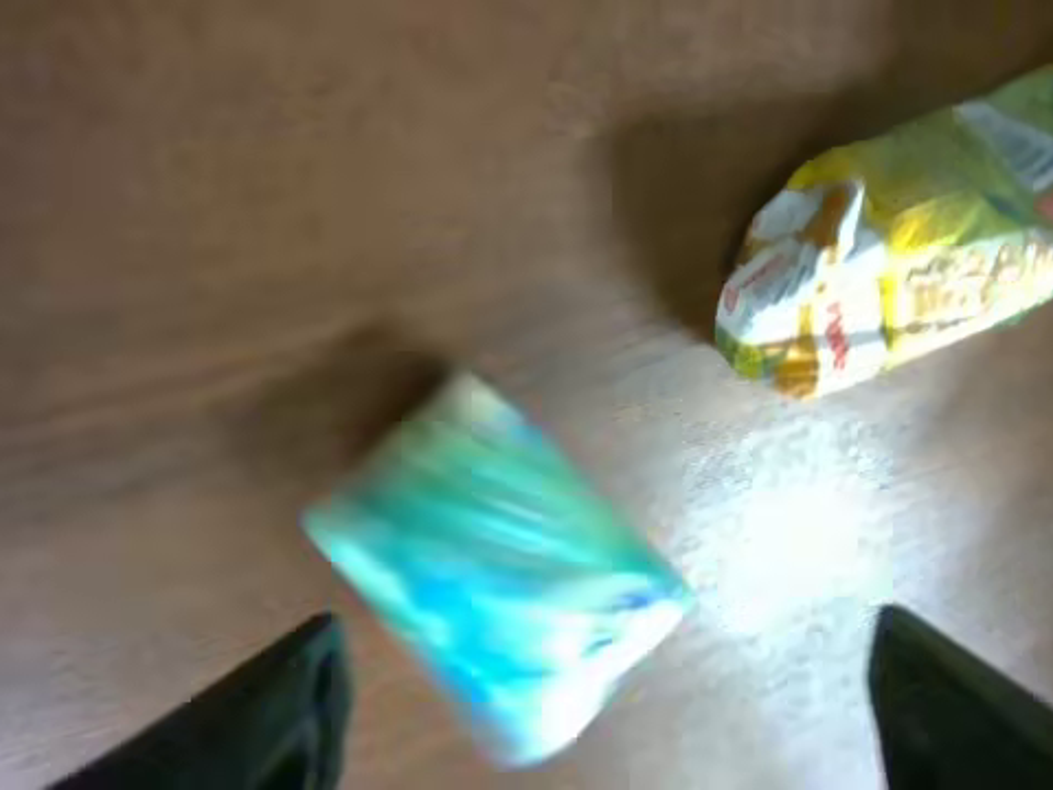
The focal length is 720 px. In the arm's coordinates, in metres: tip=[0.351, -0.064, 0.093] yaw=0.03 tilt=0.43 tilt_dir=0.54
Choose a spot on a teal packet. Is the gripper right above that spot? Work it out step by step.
Teal packet: pixel (492, 567)
Spot straight below the gripper: (499, 484)
Error right in the image ≈ -0.003 m
Error up in the image ≈ -0.015 m
Image right, in the arm's axes = (cos(yaw), sin(yaw)) = (cos(0.03), sin(0.03)) = (1.000, 0.030)
Image up, in the arm's axes = (-sin(yaw), cos(yaw)) = (-0.030, 1.000)
Move = error right × image right + error up × image up = -0.003 × (1.000, 0.030) + (-0.015) × (-0.030, 1.000) = (-0.003, -0.015) m
New position = tip + move = (0.351, -0.064) + (-0.003, -0.015) = (0.348, -0.079) m
Length of the move = √((-0.003)² + (-0.015)²) = 0.015 m
Lined up (within 0.02 m)? 0.015 < 0.02, so yes
